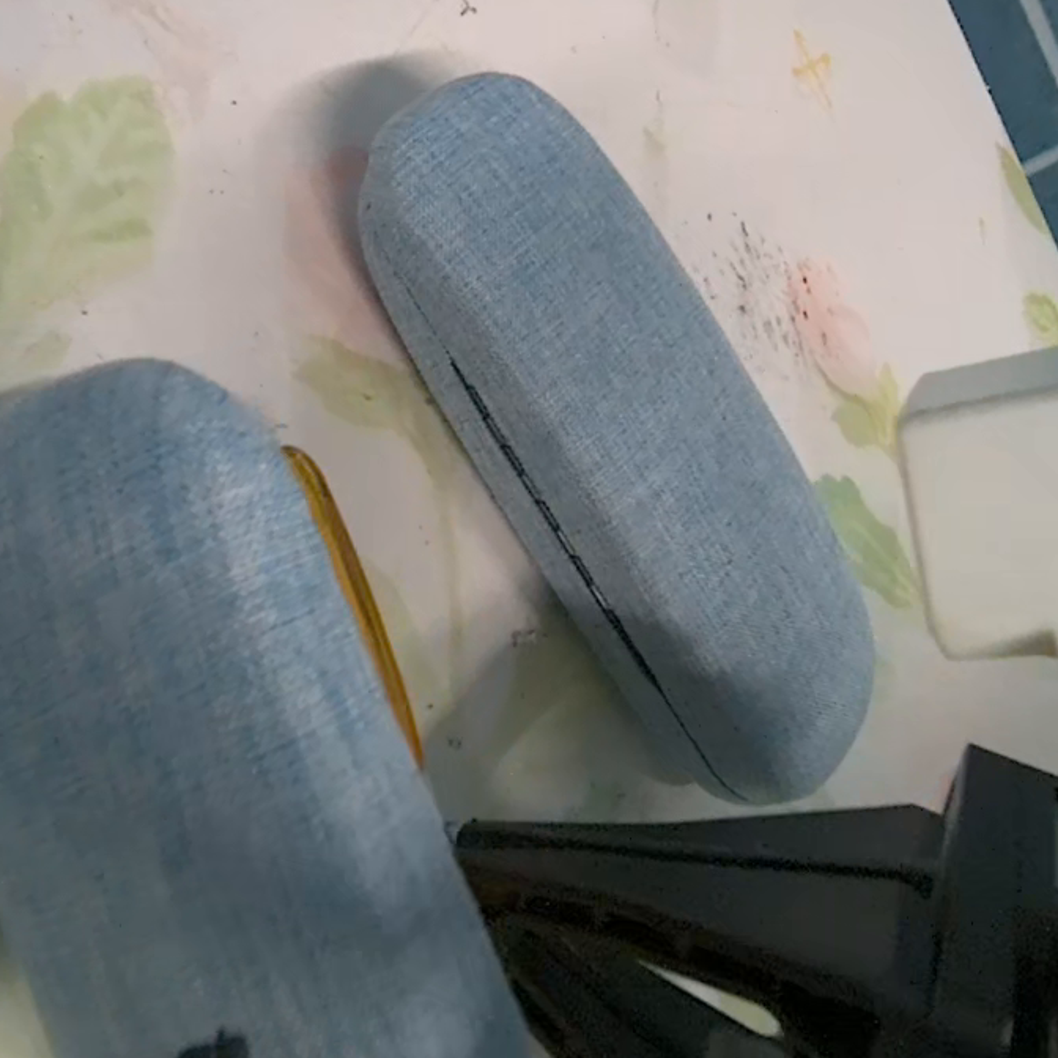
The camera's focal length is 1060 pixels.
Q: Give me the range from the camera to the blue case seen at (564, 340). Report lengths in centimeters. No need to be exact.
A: 20 cm
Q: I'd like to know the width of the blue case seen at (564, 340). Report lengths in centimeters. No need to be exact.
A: 6 cm
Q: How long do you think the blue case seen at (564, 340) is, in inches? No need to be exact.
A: 6 in
